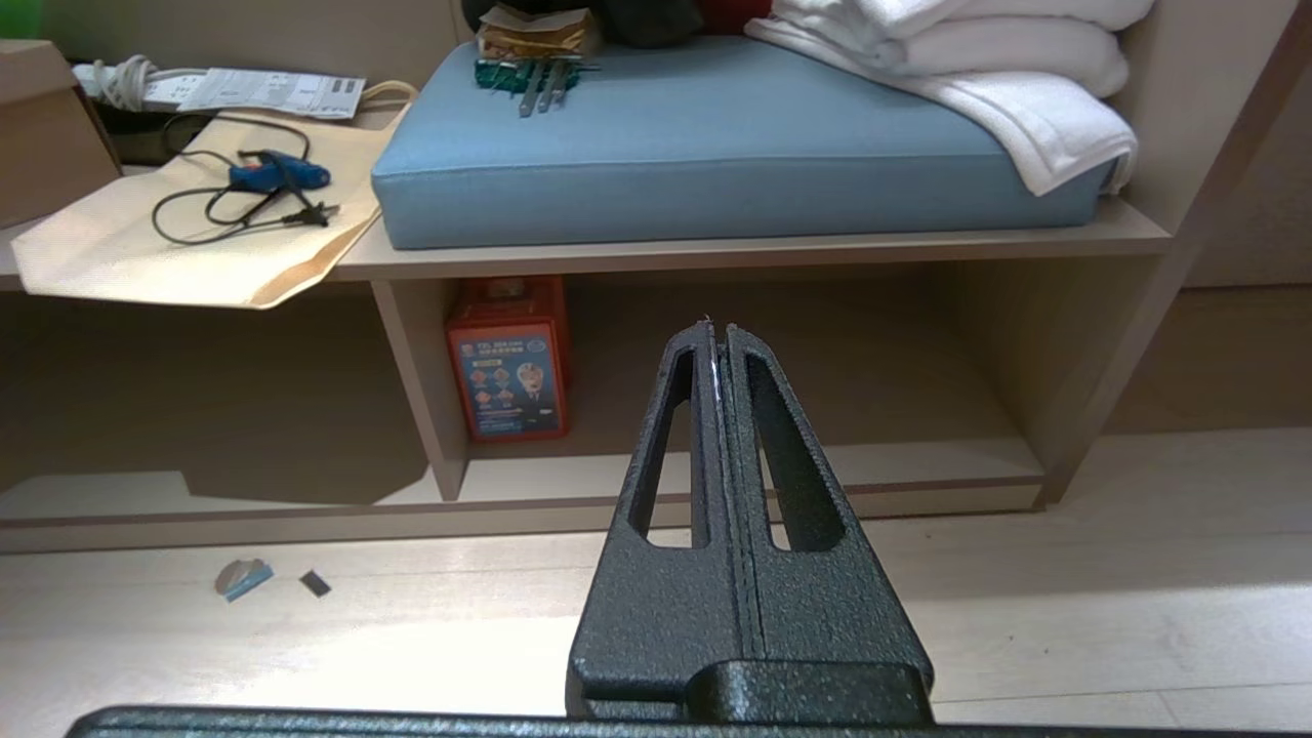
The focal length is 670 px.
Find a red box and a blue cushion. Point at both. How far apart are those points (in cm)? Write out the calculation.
Red box: pixel (507, 334), depth ≈ 81.2 cm
Blue cushion: pixel (718, 139), depth ≈ 61.4 cm
Offset in the image plane ≈ 29.1 cm
Depth offset = 81.2 − 61.4 = 19.8 cm
Distance = √(offset in the image plane² + depth offset²) = √(29.1² + 19.8²) = 35.2 cm
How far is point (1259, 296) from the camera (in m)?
1.276
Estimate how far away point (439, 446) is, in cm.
78.1
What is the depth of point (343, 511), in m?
0.833
